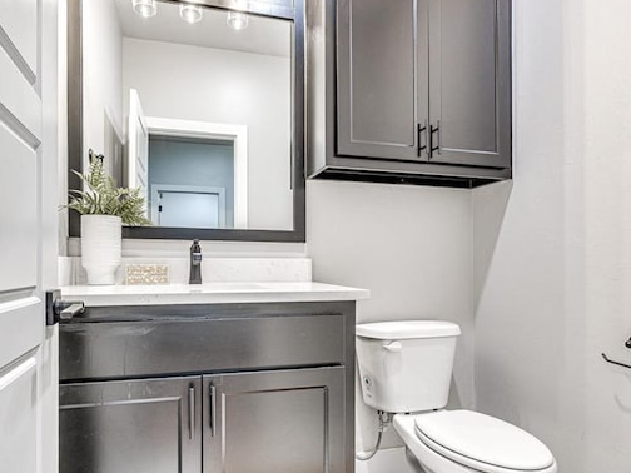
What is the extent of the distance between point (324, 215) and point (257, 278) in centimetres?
40

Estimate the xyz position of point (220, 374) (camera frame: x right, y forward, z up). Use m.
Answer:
(-0.26, 1.19, -0.38)

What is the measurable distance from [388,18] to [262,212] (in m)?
0.89

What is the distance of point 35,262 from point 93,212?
2.81 feet

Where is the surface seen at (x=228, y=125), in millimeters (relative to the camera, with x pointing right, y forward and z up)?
(-359, 1803, 456)

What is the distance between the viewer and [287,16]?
187 centimetres

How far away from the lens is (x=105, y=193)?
5.08 feet

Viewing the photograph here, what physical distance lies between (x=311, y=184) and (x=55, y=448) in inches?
51.3

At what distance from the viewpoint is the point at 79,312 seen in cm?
83

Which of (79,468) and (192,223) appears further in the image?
(192,223)

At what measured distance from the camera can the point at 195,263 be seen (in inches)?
64.2

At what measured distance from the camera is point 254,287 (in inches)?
61.3

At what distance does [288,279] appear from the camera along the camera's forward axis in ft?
5.86

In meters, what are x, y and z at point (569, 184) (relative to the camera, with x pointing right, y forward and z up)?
(0.93, 1.60, 0.19)

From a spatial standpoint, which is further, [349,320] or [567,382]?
[567,382]

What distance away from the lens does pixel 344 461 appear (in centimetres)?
129

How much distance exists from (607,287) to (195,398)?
136 centimetres

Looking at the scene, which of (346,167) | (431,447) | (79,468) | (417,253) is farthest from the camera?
(417,253)

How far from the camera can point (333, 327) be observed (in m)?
1.30

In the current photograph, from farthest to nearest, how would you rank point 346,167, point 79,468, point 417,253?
point 417,253 > point 346,167 > point 79,468

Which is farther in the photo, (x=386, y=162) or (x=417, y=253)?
(x=417, y=253)

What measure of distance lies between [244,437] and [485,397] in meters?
1.27

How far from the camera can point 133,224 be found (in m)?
1.64
